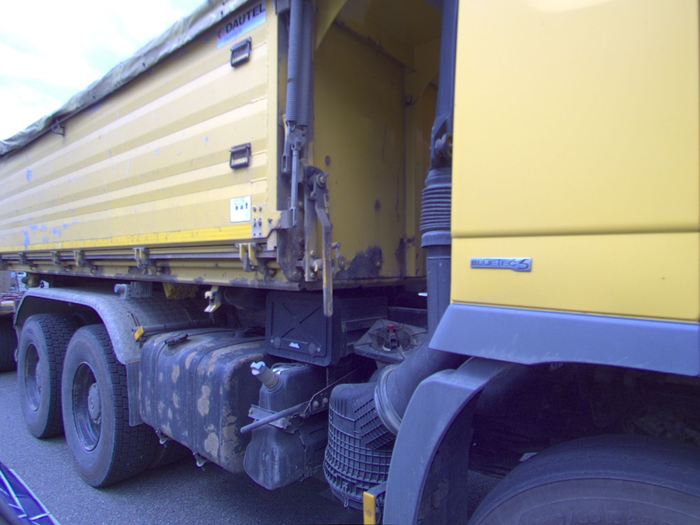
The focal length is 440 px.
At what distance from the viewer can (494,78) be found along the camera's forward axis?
4.54 feet

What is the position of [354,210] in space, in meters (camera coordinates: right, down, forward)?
(0.02, -0.21, 1.78)

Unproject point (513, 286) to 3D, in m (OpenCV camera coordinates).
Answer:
(1.01, 0.14, 2.71)

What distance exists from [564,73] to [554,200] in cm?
34

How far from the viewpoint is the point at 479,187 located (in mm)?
2786

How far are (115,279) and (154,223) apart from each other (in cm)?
130

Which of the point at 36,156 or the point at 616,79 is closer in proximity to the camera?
the point at 616,79

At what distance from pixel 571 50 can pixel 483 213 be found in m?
1.68

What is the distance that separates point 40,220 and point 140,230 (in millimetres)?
1738

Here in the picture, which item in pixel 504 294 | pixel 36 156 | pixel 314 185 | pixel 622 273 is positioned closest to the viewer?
pixel 314 185

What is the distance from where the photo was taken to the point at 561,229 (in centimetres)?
111

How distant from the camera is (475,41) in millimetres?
1063

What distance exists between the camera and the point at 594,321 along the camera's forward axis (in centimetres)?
301

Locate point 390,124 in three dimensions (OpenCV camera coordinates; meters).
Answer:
(0.19, -0.66, 2.12)

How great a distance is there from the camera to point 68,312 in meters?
4.11

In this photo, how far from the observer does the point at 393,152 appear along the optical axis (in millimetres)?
2150

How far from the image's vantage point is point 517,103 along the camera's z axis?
1.30 metres

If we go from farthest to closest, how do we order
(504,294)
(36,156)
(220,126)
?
(36,156), (504,294), (220,126)

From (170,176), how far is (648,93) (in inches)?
63.1

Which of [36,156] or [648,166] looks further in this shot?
[36,156]

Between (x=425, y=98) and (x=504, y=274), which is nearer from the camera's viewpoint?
(x=425, y=98)

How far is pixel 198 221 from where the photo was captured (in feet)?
6.57

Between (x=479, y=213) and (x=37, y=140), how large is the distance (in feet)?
11.0
